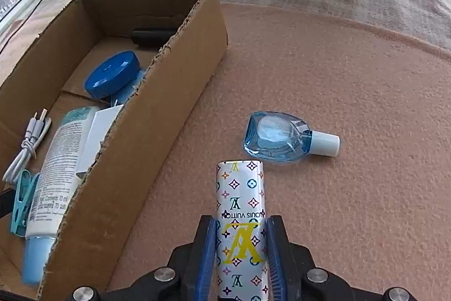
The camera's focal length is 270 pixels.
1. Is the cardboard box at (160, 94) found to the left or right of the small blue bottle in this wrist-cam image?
Left.
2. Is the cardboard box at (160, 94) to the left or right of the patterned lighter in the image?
Left.
